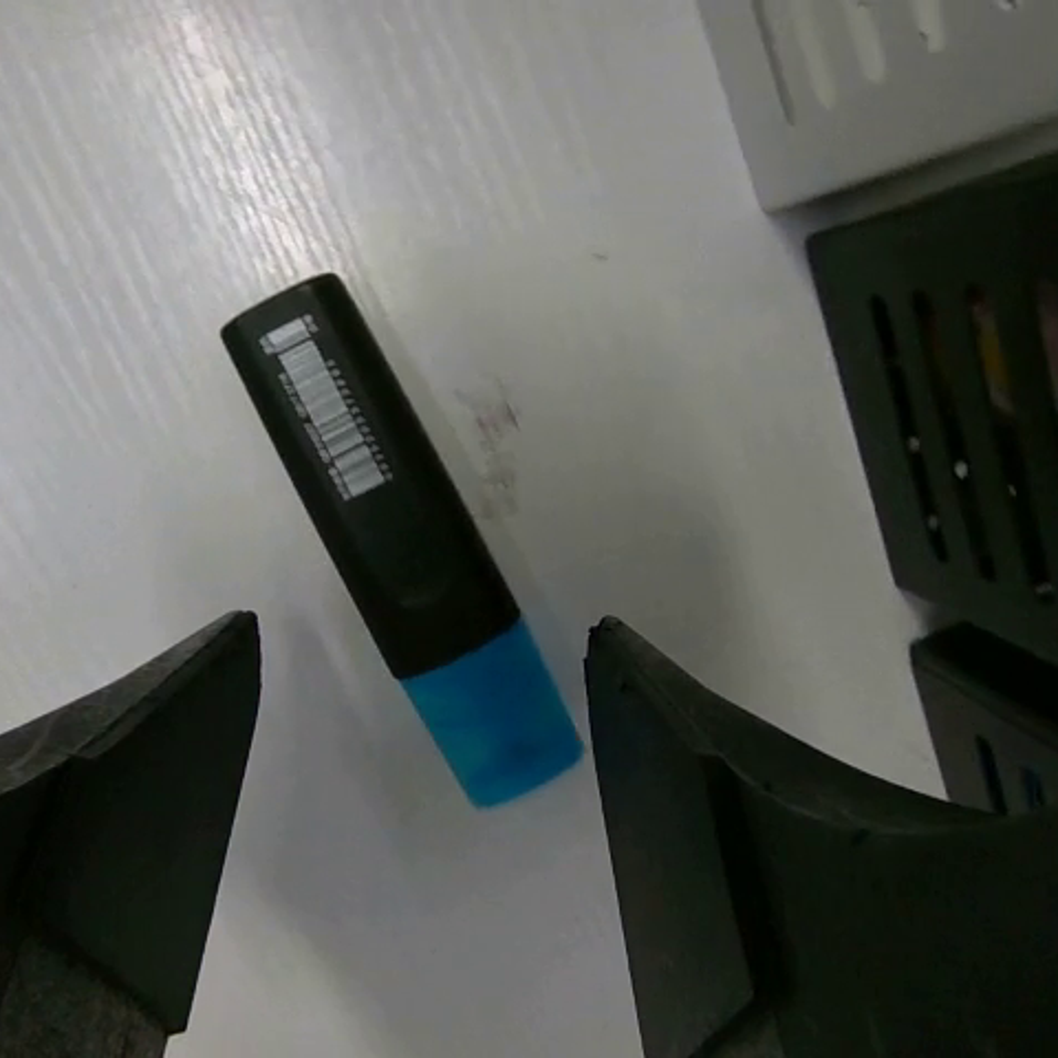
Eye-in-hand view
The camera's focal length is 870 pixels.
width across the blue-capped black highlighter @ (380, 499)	2.7 centimetres
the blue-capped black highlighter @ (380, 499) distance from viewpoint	15.6 centimetres
